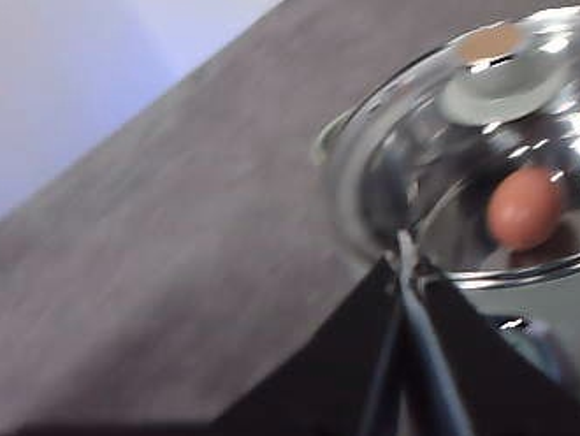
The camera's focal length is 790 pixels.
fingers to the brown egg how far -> 13.7 inches
